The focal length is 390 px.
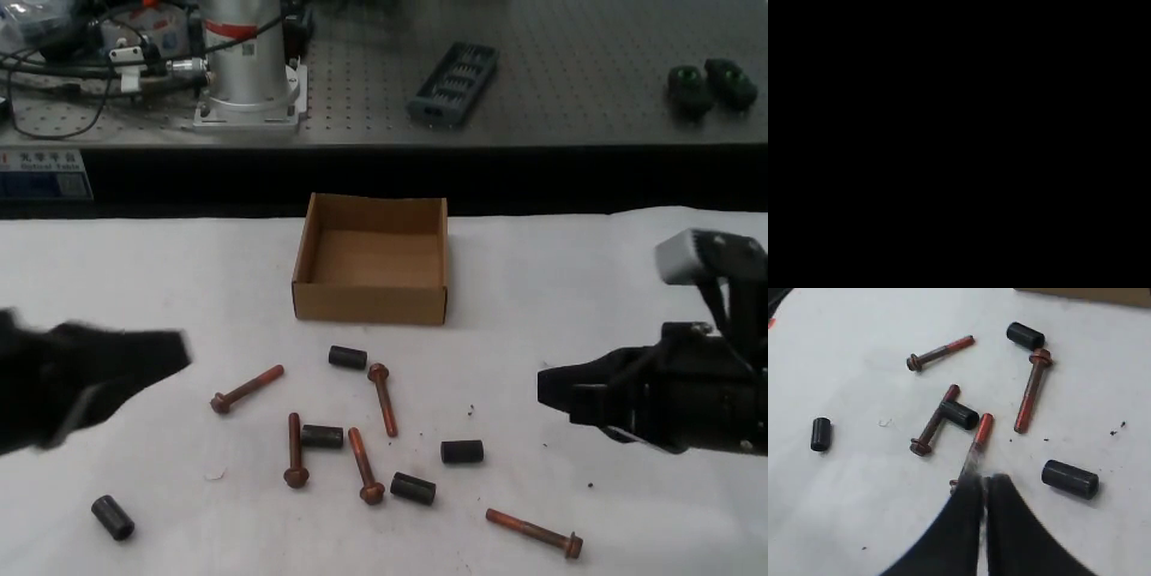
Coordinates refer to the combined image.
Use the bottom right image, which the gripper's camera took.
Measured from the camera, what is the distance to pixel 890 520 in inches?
13.25

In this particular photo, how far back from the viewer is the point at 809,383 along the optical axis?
50.7cm

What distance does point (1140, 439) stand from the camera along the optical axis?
10.31 inches

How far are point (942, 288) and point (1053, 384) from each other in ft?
0.74

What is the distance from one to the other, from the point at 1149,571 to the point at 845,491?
10.52 inches

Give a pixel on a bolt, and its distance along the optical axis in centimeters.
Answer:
[979, 432], 32.4 centimeters

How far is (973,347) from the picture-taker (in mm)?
388

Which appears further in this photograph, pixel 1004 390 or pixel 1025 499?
pixel 1004 390

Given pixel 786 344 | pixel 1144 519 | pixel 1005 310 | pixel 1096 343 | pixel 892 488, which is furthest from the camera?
pixel 786 344

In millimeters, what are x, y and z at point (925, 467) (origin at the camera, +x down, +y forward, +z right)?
(31, 344, -29)

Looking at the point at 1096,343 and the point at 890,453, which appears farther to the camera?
the point at 890,453

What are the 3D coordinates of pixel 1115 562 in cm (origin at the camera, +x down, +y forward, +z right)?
(7.9, 23.6, 9.4)

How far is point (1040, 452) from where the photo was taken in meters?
0.29

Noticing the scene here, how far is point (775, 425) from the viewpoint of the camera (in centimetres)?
49.6

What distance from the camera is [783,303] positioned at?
26.57 inches

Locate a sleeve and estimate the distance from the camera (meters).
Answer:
(1070, 480), 0.257 meters

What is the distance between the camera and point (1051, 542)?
85 mm

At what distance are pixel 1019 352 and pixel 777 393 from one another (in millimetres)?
347

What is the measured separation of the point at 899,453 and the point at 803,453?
134mm
